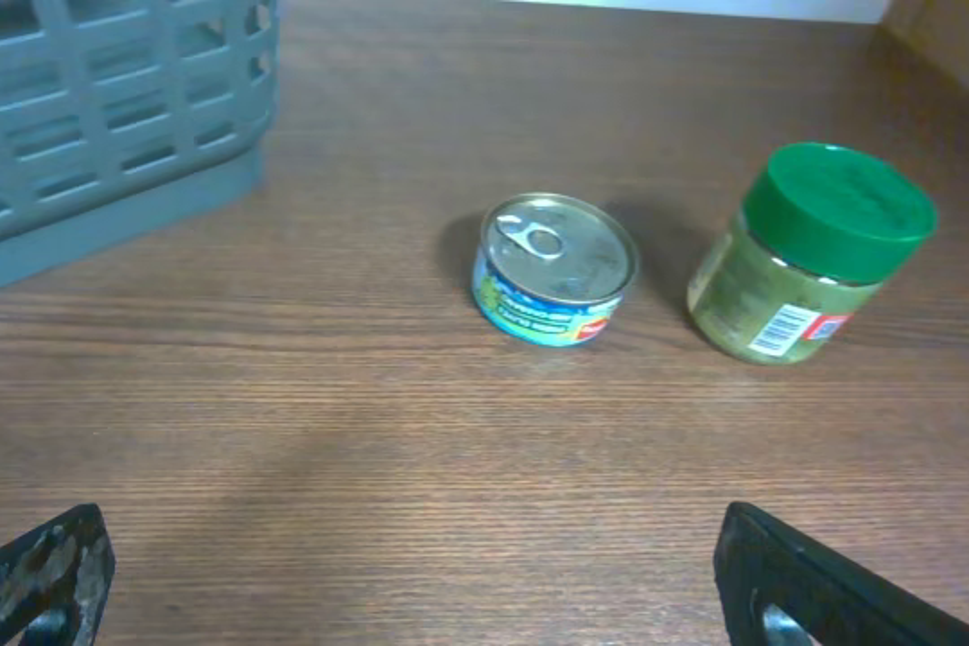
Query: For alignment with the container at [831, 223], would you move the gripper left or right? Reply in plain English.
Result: Right for the container at [831, 223].
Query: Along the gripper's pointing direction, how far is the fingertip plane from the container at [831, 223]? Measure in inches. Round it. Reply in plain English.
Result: It's 6 inches.
